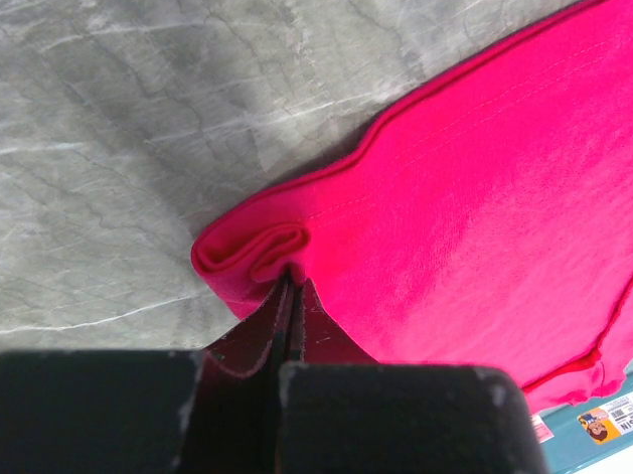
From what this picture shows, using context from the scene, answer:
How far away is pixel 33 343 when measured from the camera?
134 millimetres

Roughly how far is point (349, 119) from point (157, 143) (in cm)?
5.3

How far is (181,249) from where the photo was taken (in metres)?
0.127

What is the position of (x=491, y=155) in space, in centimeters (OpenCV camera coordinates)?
(6.5, -3.0, 14.6)

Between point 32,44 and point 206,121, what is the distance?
0.037 m

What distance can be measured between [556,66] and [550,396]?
0.491m

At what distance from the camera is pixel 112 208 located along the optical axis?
0.108 metres

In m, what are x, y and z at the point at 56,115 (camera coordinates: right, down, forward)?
(-0.058, -0.027, 0.087)

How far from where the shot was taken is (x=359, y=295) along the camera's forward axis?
18.1 centimetres

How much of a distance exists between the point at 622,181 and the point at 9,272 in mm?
257

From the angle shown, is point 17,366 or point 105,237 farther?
point 105,237

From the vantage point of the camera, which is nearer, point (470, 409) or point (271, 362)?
point (470, 409)

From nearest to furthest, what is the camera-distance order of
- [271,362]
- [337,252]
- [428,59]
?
[271,362] → [428,59] → [337,252]

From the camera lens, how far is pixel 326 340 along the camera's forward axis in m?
0.087

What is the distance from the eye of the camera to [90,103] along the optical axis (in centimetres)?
8.8

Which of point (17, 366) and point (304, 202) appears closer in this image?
point (17, 366)

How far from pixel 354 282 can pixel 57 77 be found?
12.7cm

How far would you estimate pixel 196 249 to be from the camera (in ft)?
0.412

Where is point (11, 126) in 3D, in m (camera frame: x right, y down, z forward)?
(-0.067, -0.024, 0.085)

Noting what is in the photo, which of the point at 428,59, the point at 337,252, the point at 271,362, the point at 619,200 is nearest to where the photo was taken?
the point at 271,362

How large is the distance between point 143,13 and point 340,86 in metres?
0.050

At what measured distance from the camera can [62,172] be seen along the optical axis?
0.316ft

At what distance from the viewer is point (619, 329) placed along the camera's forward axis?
37.6 centimetres
